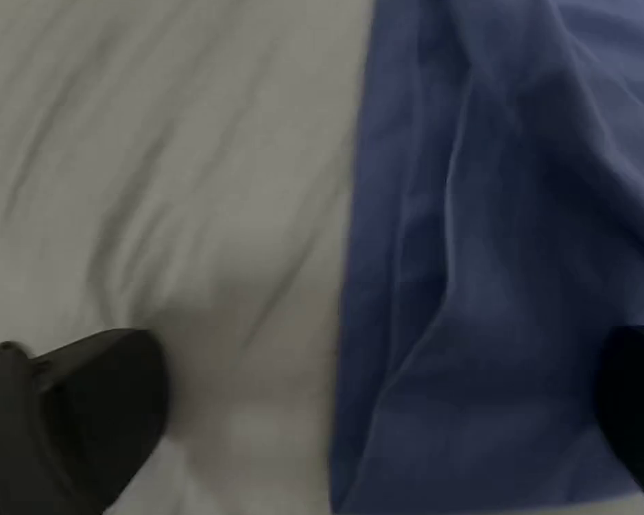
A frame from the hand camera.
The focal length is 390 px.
How far back from the lens is the point at x=541, y=355?
A) 15 cm
B) 25 cm
C) 5 cm
D) 9 cm
Answer:
D
Depth estimate for the point at x=91, y=225, please.
A) 4 cm
B) 36 cm
C) 18 cm
D) 9 cm
Answer:
D
What distance is there between the point at x=237, y=25 and the point at x=541, y=355?
A) 22 cm
B) 12 cm
Answer:
B
